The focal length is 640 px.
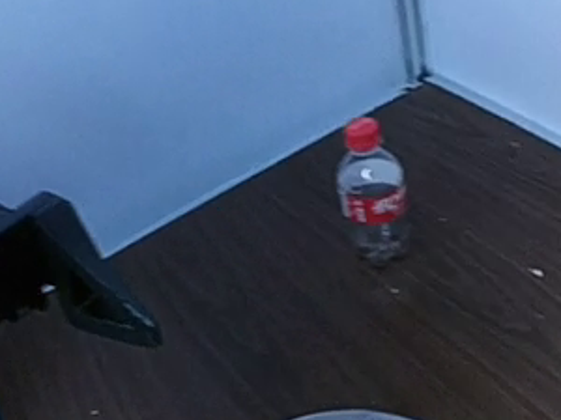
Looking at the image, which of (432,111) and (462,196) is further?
(432,111)

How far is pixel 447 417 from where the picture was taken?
494 millimetres

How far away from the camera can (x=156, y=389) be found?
23.10 inches

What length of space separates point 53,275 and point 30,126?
448mm

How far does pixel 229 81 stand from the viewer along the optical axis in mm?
790

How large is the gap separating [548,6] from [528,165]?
0.620ft

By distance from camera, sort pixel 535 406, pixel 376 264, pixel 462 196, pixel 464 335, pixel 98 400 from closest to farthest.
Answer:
pixel 535 406 → pixel 464 335 → pixel 98 400 → pixel 376 264 → pixel 462 196

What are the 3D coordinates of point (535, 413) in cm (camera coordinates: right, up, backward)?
(20.5, -17.0, -47.2)

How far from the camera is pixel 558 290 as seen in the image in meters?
0.56

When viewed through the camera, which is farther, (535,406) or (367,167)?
(367,167)

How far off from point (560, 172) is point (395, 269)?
23.4 cm

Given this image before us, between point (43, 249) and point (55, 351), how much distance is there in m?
0.42

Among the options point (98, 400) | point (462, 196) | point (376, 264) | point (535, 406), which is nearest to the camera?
point (535, 406)

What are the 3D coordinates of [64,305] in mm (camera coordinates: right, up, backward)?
(-104, -46, -292)

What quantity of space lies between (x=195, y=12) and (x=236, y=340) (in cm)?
38.1

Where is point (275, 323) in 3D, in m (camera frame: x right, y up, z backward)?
(-0.005, -0.112, -0.617)

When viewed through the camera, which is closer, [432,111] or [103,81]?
[103,81]

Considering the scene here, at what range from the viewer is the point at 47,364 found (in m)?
0.64

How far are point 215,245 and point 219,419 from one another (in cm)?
23.1

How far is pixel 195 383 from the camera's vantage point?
1.906 ft

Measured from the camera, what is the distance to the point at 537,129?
2.457 ft

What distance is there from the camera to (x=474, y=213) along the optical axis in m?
0.67

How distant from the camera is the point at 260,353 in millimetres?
593
